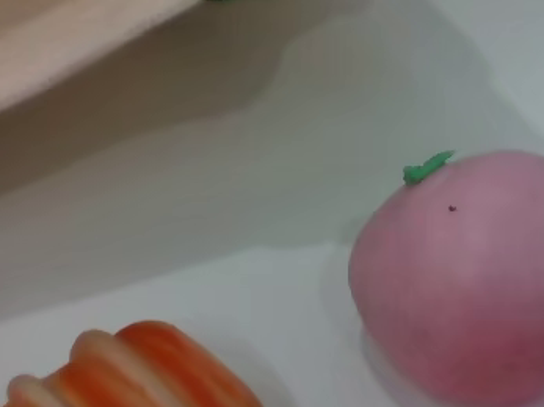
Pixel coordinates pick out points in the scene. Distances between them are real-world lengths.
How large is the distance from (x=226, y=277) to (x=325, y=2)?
0.145 metres

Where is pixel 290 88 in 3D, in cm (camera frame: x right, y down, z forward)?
(0.7, -4.1, 33.9)

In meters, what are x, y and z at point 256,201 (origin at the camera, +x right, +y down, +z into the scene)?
(-0.005, -0.001, 0.300)

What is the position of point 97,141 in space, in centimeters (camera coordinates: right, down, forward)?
(-5.9, -2.1, 32.2)

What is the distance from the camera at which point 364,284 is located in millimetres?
236

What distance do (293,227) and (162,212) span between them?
4.2 cm

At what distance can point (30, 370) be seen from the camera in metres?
0.258

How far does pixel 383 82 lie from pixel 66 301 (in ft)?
0.455

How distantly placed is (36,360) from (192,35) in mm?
152

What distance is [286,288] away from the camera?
0.275m

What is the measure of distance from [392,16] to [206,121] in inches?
3.60

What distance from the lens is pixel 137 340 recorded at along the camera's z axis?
22.1 cm

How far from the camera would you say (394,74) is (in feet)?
1.125

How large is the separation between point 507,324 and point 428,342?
0.063ft

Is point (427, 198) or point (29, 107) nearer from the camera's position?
point (427, 198)

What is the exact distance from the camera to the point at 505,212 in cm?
21.3

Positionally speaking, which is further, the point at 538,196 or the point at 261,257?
the point at 261,257

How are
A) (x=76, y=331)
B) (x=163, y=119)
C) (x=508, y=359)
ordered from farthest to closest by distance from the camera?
(x=163, y=119)
(x=76, y=331)
(x=508, y=359)

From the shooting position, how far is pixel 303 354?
25.8 centimetres

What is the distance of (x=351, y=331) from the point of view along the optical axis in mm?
263

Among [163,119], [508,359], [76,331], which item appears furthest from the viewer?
[163,119]

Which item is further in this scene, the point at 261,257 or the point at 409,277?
the point at 261,257

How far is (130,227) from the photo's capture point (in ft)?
0.965
